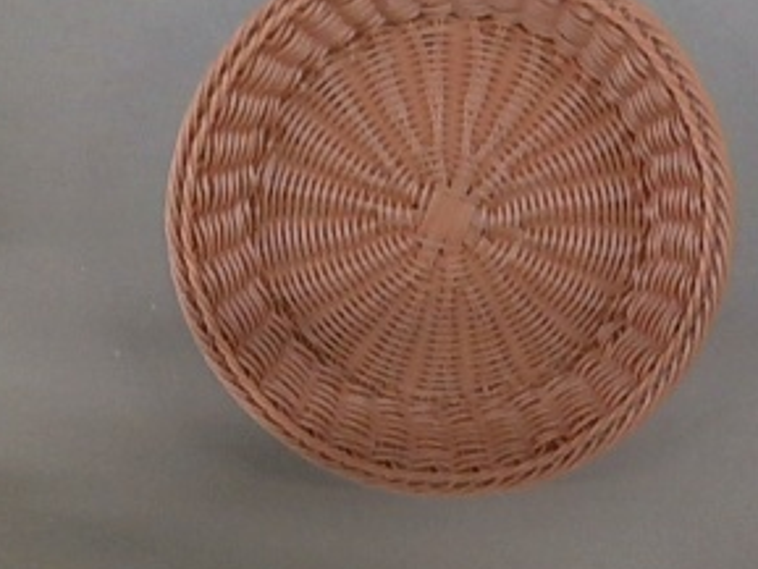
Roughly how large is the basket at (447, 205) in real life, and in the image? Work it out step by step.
Real size ~ 29.0 cm
Edges: (251, 414), (648, 17)
Size in the image = sqrt((648 - 251)**2 + (414 - 17)**2) = 561 px
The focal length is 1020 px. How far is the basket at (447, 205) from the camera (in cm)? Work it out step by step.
Distance from the camera = focal length * real size / size in the image = 1020 * 29.0 / 561 = 52.7 cm
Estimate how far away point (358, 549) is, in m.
0.62
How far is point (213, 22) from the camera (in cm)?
56.1
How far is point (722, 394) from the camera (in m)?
0.60
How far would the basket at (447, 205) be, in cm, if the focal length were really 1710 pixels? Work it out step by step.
Distance from the camera = focal length * real size / size in the image = 1710 * 29.0 / 561 = 88.4 cm
